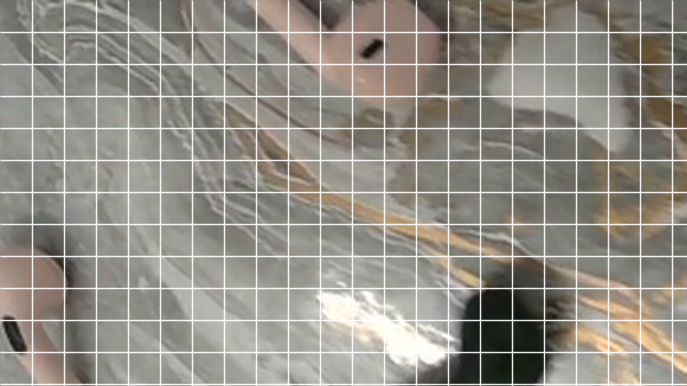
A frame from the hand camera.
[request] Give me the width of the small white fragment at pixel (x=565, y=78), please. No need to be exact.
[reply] Roughly 2 cm.
